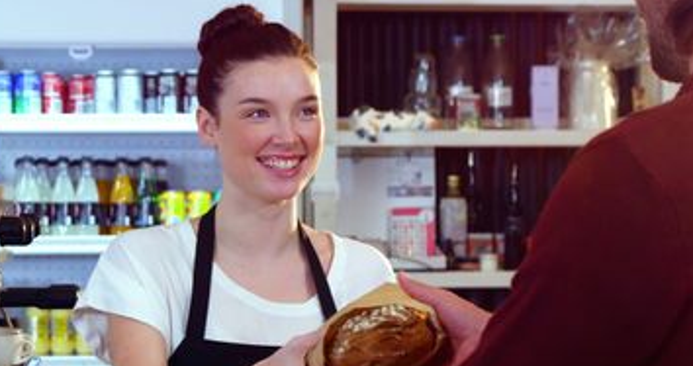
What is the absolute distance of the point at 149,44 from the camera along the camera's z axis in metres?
4.94

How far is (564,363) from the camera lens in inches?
50.8

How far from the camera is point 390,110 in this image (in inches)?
225

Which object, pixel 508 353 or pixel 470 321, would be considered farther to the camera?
pixel 470 321

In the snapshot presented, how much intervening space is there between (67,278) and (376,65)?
51.3 inches

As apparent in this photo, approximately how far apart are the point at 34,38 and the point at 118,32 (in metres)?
0.25

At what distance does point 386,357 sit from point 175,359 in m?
0.81

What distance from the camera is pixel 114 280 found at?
2470mm

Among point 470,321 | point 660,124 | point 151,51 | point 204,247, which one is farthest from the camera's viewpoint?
point 151,51

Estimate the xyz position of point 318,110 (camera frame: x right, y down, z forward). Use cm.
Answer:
(-5, -11, 265)

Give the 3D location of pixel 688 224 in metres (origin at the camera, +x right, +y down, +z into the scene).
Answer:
(0.26, 0.03, 1.27)

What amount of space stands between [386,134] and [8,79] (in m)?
1.16

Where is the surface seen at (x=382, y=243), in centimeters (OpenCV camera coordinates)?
(12, 20, 538)

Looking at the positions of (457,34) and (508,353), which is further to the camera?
(457,34)

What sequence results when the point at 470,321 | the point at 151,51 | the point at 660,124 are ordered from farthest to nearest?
the point at 151,51, the point at 470,321, the point at 660,124

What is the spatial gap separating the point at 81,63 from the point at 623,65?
1760 mm

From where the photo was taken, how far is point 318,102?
2.66 m

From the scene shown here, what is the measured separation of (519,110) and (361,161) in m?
0.64

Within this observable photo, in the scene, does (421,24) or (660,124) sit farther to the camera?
(421,24)

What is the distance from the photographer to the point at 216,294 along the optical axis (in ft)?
8.44

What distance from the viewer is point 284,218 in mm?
2643

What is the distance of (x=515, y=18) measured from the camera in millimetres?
5876

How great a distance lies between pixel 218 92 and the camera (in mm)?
2639
